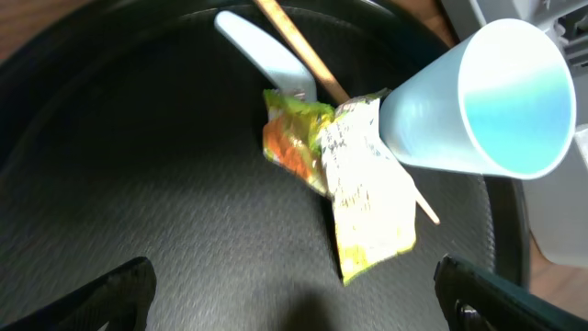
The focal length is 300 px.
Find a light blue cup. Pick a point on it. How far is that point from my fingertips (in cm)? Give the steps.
Where the fingertips would meet: pixel (293, 271), depth ≈ 9.5 cm
Light blue cup: pixel (479, 116), depth ≈ 19.2 cm
Ahead = object depth - fingertip depth = 19.2 - 9.5 = 9.7 cm
Right of the fingertips ≈ 11.9 cm
Down from the fingertips ≈ -6.6 cm
Straight-line distance = √(ahead² + right² + down²) = √(9.7² + 11.9² + (-6.6)²) = 16.7 cm
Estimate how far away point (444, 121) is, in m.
0.144
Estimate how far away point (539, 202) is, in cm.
24.0
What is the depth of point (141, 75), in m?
0.166
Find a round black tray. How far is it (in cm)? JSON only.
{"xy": [140, 177], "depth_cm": 16.3}
